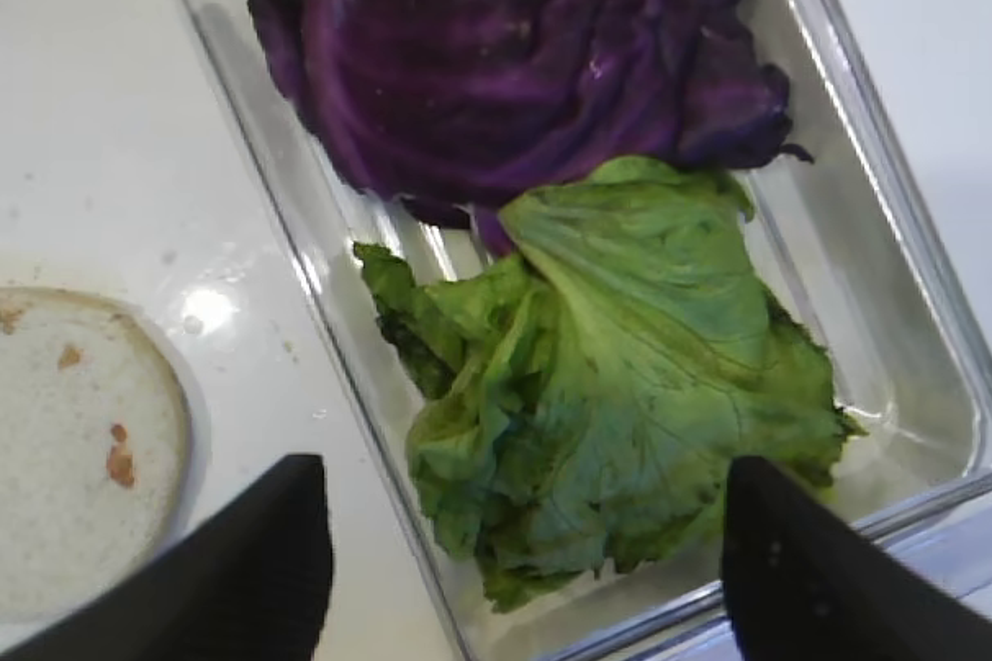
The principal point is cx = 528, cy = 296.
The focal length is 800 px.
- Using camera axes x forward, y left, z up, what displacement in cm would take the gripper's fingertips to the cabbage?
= (6.3, 0.1, 8.5)
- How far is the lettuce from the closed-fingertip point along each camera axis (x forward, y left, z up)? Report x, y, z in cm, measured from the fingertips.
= (7.3, -2.1, 1.1)
